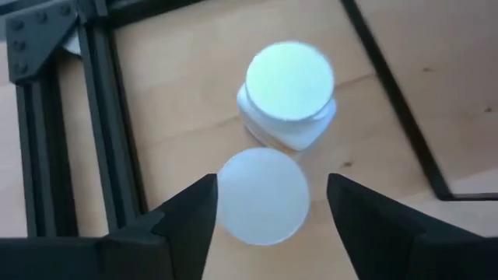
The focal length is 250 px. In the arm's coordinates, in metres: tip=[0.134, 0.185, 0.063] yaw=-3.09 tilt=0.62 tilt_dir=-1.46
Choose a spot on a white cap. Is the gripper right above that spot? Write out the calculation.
White cap: pixel (264, 195)
Going straight down, the gripper lands at: (273, 187)
Error right in the image ≈ -0.004 m
Error up in the image ≈ -0.003 m
Image right, in the arm's axes = (cos(yaw), sin(yaw)) = (cos(-3.09), sin(-3.09)) = (-0.999, -0.052)
Image up, in the arm's axes = (-sin(yaw), cos(yaw)) = (0.052, -0.999)
Move = error right × image right + error up × image up = -0.004 × (-0.999, -0.052) + (-0.003) × (0.052, -0.999) = (0.004, 0.003) m
Goal = tip + move = (0.134, 0.185) + (0.004, 0.003) = (0.138, 0.188) m
Distance to move = √(0.004² + 0.003²) = 0.005 m
Lined up (within 0.02 m)? 0.005 < 0.02, so yes
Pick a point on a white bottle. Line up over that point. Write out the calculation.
White bottle: pixel (289, 86)
Going straight down, the gripper lands at: (273, 187)
Error right in the image ≈ 0.007 m
Error up in the image ≈ 0.043 m
Image right, in the arm's axes = (cos(yaw), sin(yaw)) = (cos(-3.09), sin(-3.09)) = (-0.999, -0.052)
Image up, in the arm's axes = (-sin(yaw), cos(yaw)) = (0.052, -0.999)
Move = error right × image right + error up × image up = 0.007 × (-0.999, -0.052) + 0.043 × (0.052, -0.999) = (-0.005, -0.043) m
Goal = tip + move = (0.134, 0.185) + (-0.005, -0.043) = (0.129, 0.142) m
Distance to move = √((-0.005)² + (-0.043)²) = 0.043 m
Lined up before moving (within 0.02 m)? 0.043 ≥ 0.02, so no
